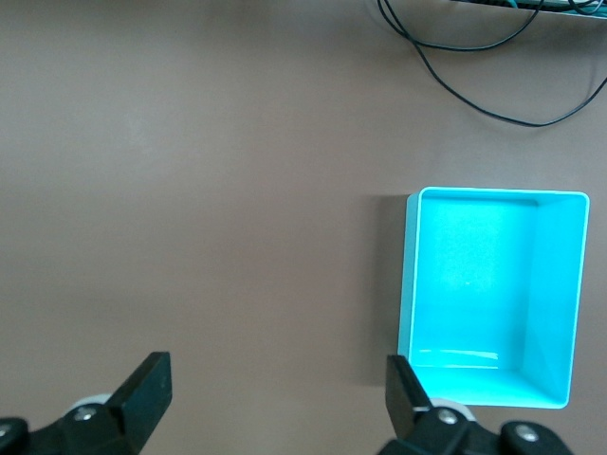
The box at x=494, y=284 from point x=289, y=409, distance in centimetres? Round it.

42 cm.

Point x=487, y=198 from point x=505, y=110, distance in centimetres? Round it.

15 cm.

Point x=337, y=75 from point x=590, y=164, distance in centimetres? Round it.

44 cm.

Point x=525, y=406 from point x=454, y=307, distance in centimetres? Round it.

17 cm.

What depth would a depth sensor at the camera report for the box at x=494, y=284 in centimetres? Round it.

62 cm.

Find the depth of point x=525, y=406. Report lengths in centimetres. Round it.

53 cm.

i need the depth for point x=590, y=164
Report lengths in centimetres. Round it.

60 cm.

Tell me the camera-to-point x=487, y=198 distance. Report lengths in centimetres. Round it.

61 cm.

